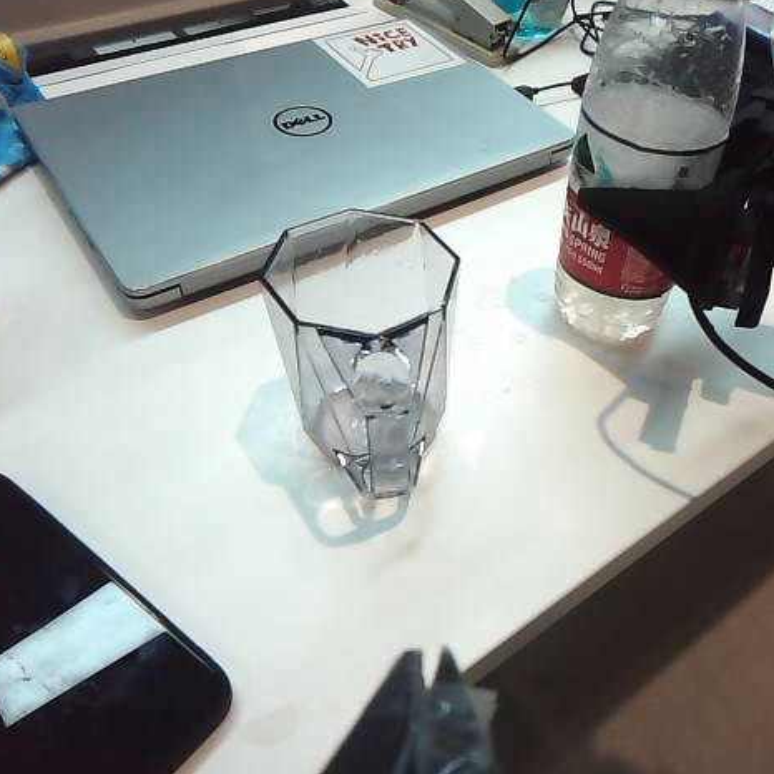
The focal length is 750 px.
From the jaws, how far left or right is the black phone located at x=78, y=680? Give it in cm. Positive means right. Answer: -14.8
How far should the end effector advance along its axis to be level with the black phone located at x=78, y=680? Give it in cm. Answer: 12.5
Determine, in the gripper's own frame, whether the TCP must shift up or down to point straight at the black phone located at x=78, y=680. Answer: down
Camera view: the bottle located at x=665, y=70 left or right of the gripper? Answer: right
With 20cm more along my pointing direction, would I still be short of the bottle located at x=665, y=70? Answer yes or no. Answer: Yes.
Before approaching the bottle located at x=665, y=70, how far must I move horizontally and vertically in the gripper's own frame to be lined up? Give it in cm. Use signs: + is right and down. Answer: 7.5, -3.9
